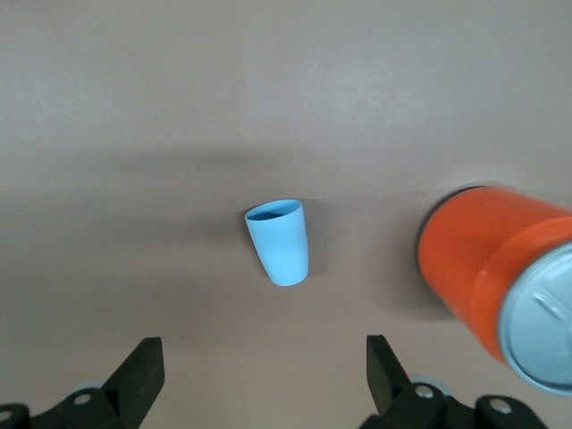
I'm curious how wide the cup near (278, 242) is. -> Somewhere near 7.2 centimetres.
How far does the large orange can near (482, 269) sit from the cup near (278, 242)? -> It's about 23.3 centimetres.
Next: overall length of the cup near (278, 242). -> It measures roughly 12.2 centimetres.
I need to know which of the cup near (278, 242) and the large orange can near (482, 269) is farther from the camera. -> The cup, it's more distant.
